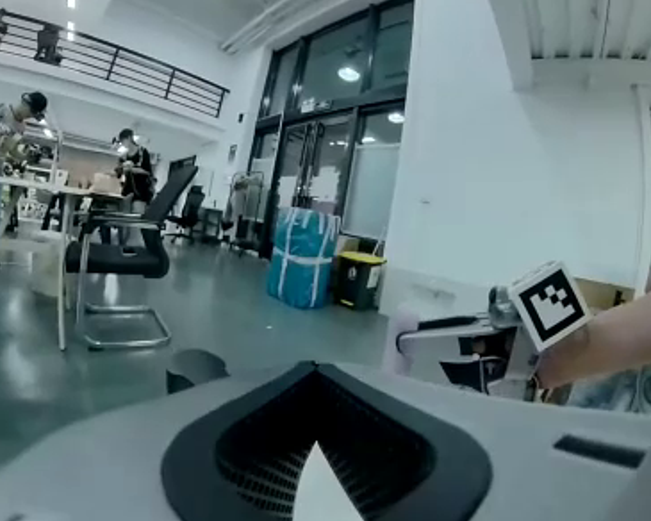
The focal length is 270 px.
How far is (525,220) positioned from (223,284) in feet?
9.811

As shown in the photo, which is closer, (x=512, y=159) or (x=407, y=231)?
(x=512, y=159)

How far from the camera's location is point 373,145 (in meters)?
3.452

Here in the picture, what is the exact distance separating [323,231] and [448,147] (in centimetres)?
155.5

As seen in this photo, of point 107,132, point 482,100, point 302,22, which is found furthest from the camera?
point 107,132

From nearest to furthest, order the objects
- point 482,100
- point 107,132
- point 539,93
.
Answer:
point 539,93 < point 482,100 < point 107,132

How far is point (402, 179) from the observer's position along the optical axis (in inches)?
110.02

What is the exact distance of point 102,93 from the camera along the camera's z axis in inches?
135.20

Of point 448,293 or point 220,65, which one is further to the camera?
point 220,65

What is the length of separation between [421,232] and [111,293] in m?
2.843

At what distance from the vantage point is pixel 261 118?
5.037 meters

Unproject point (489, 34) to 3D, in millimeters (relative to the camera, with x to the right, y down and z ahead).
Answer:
(1777, -2348, 2023)

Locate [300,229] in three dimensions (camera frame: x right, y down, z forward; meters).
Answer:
(-0.226, -0.281, 2.399)

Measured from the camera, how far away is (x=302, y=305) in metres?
2.514

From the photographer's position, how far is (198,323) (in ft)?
5.595

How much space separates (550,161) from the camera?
1852 mm

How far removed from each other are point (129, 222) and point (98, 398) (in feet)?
2.485

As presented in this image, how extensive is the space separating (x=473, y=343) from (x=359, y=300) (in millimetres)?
2483

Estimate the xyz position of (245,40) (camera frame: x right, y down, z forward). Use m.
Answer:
(-1.785, -4.874, 4.694)

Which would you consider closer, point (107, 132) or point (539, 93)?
point (539, 93)

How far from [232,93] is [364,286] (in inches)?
214.68

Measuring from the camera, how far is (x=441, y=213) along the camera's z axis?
100.25 inches

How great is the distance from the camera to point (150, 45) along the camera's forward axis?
3.939 metres
